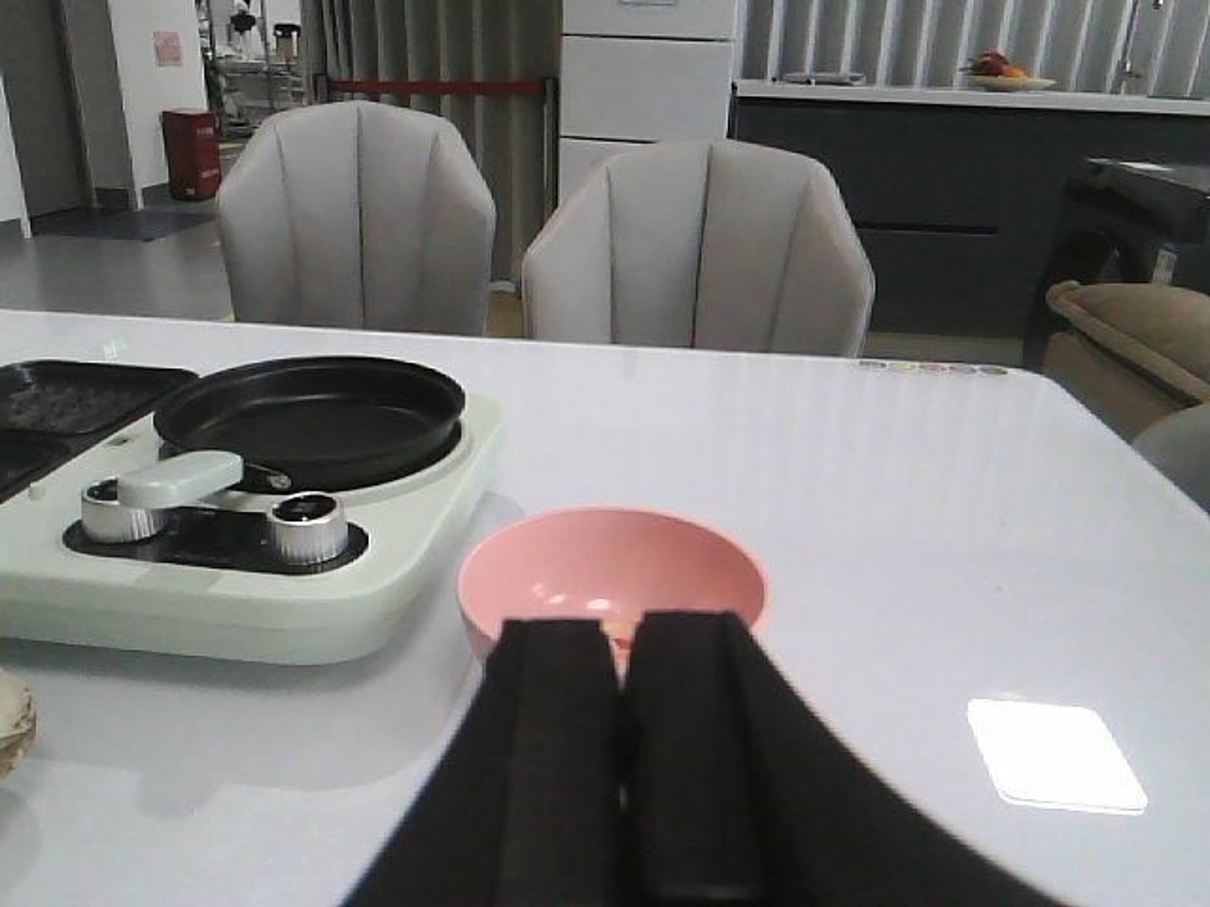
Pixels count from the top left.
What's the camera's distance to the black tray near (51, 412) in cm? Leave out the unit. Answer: 55.3
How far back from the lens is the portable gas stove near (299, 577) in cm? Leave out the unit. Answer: 38.4
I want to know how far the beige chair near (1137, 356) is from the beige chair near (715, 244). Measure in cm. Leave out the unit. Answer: 64.3
